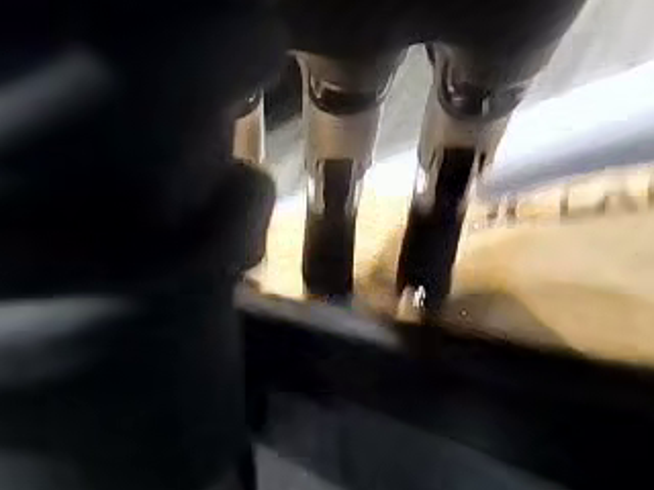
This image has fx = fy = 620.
The point at column 499, row 92 or the point at column 176, row 488, which one's closer?
the point at column 176, row 488
Work out how far the point at column 125, row 458 is from the camera's viewpoint.
0.064m
I want to know how far the point at column 35, row 393 is from the camera.
0.057m
Less than 0.047m between the lens and the point at column 483, row 152? True or false?
false
